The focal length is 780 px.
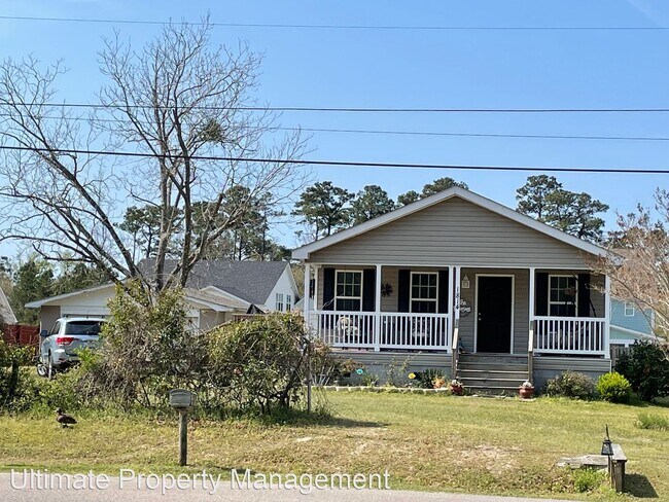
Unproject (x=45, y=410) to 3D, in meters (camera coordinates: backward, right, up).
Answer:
(-12.79, -4.72, -2.61)

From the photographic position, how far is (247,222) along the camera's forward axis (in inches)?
1011

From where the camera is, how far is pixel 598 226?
56125 millimetres

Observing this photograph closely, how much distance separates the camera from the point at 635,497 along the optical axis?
27.7 ft

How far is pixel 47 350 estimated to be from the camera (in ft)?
68.6

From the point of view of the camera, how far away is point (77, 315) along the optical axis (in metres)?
33.8

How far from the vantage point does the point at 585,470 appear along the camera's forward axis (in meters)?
9.05

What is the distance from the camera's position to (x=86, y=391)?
511 inches

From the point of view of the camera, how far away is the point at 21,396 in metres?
13.3

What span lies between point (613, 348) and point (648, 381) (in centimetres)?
192

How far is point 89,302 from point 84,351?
21.6 meters

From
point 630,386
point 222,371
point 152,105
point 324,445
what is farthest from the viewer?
point 152,105

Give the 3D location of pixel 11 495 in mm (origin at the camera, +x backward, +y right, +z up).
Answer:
(-7719, -3181, -2409)

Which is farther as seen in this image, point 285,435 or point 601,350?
point 601,350

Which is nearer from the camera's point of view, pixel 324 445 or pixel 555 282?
pixel 324 445

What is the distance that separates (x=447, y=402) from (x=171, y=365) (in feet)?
21.7

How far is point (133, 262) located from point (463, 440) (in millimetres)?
16421

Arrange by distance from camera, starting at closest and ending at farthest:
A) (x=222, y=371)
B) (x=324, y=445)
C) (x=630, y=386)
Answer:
(x=324, y=445), (x=222, y=371), (x=630, y=386)

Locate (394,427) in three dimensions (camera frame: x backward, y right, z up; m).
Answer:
(-11.98, 0.92, -2.70)

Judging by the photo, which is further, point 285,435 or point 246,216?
point 246,216

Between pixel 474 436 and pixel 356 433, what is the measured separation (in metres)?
1.75

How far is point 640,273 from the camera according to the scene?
22.2 metres

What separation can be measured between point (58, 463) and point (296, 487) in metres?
3.03
